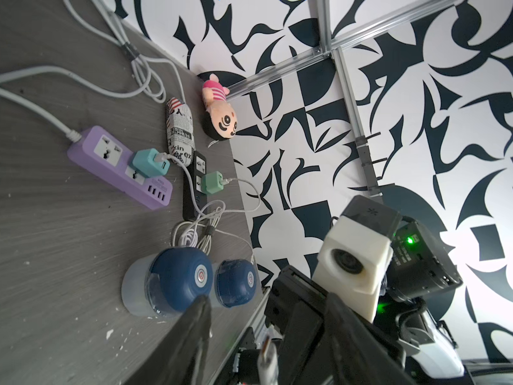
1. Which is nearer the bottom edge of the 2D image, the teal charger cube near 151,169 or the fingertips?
the fingertips
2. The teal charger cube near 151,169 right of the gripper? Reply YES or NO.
NO
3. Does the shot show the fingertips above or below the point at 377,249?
below
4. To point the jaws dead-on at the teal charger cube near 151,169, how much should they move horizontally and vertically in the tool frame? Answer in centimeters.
left 17.5 centimeters, then down 4.4 centimeters
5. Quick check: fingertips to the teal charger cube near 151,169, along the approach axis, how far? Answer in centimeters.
roughly 25.1 centimeters
